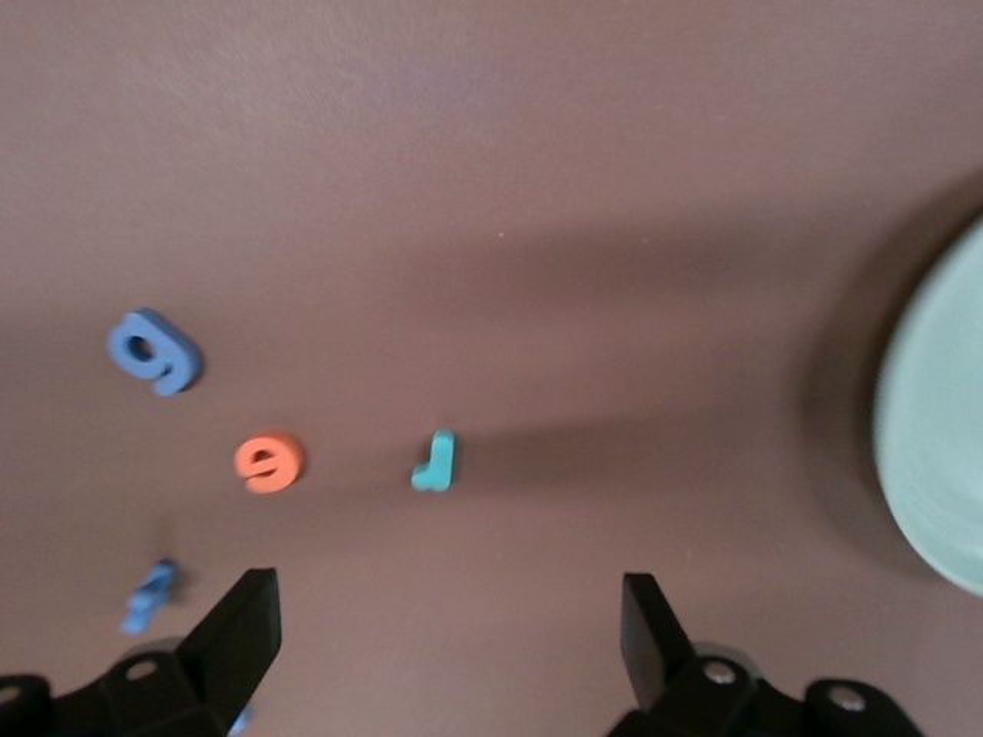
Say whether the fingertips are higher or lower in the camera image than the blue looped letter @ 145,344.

In the camera image, the fingertips appear lower than the blue looped letter @ 145,344.

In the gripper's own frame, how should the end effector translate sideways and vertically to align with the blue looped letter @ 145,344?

Move the gripper 13.1 cm to the left and 6.1 cm up.

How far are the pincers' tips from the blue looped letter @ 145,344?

Looks like 16.8 cm.

